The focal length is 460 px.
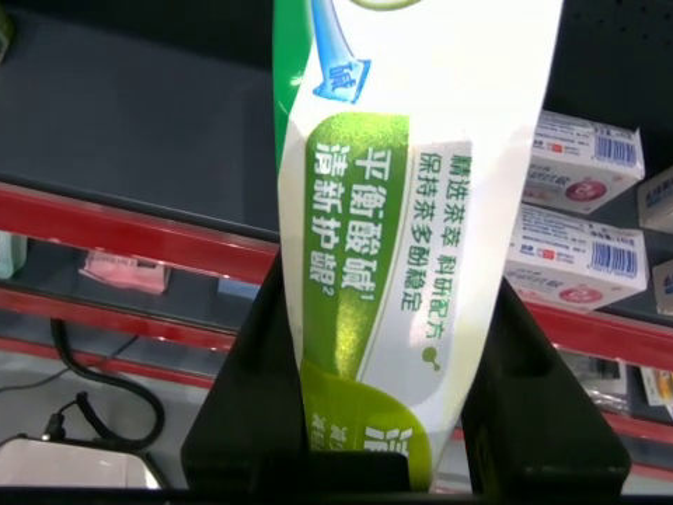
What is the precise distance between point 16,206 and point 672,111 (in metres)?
0.54

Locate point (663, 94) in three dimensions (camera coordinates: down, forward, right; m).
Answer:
(-0.147, 0.420, 0.304)

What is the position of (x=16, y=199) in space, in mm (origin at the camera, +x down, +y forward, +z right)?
(-33, 286, -200)

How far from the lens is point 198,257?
32.2 centimetres

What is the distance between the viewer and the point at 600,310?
0.35m

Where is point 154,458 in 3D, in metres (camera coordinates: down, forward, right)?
(0.475, 1.055, -0.419)

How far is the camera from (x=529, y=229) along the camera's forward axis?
0.30m

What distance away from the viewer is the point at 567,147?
1.073 feet

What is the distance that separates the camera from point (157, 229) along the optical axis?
11.67 inches

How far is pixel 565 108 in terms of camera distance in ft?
1.35

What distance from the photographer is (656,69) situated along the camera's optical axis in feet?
1.38

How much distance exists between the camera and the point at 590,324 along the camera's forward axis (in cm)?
35.3

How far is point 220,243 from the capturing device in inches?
11.83
